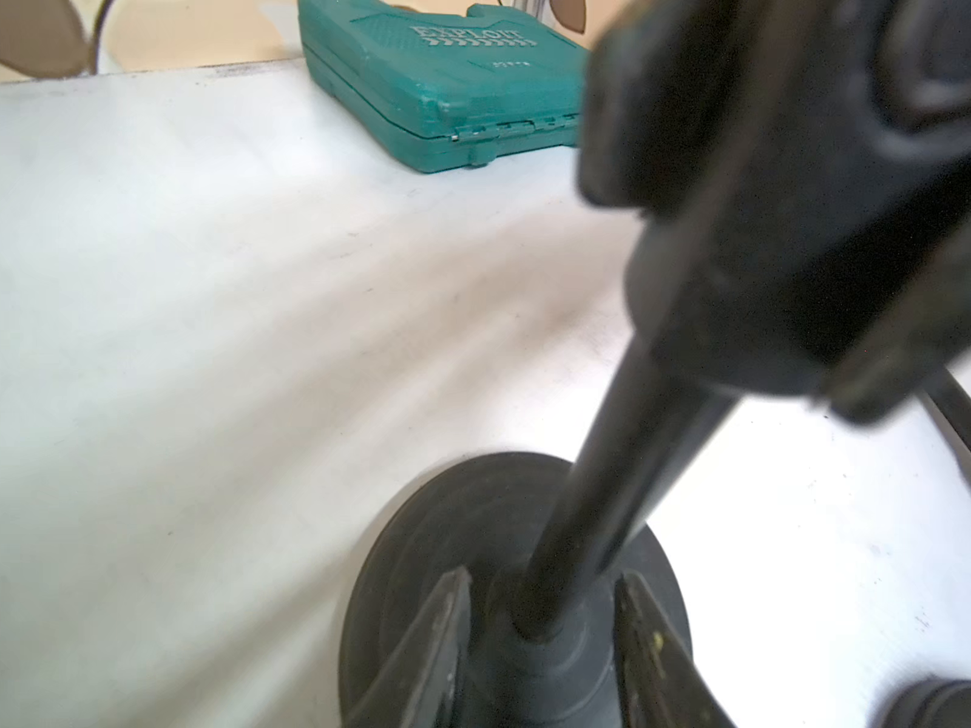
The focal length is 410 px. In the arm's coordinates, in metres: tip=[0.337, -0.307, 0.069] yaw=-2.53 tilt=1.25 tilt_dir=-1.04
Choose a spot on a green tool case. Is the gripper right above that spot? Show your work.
Green tool case: at (461, 89)
Spot straight below the gripper: (506, 649)
Gap right in the image ≈ -0.061 m
Gap up in the image ≈ 0.292 m
Image right, in the arm's axes = (cos(yaw), sin(yaw)) = (cos(-2.53), sin(-2.53)) = (-0.819, -0.574)
Image up, in the arm's axes = (-sin(yaw), cos(yaw)) = (0.574, -0.819)
Move = gap right * image right + gap up * image up = -0.061 * (-0.819, -0.574) + 0.292 * (0.574, -0.819) = (0.218, -0.204) m
Target = tip + move = (0.337, -0.307) + (0.218, -0.204) = (0.555, -0.511) m
Length of the move = sqrt(0.218^2 + (-0.204)^2) = 0.299 m
Lined up (within 0.02 m)? 0.299 >= 0.02, so no
